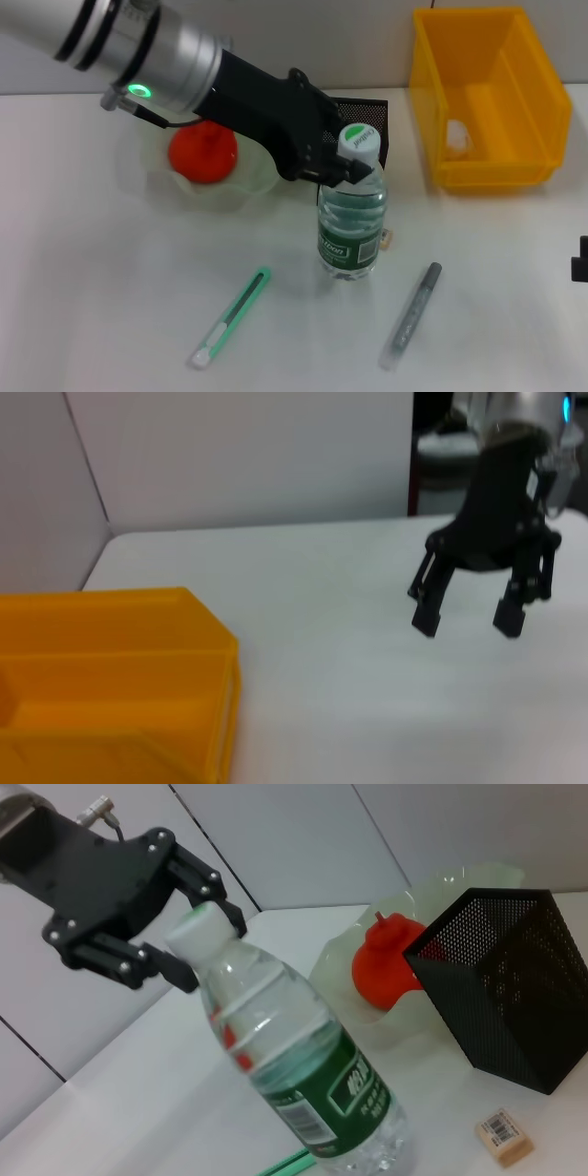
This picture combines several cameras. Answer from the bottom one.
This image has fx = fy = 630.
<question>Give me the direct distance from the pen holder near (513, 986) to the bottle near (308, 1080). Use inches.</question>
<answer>5.3 inches</answer>
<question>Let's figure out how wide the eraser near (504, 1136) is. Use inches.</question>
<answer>0.9 inches</answer>
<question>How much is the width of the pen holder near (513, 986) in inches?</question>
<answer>3.8 inches</answer>
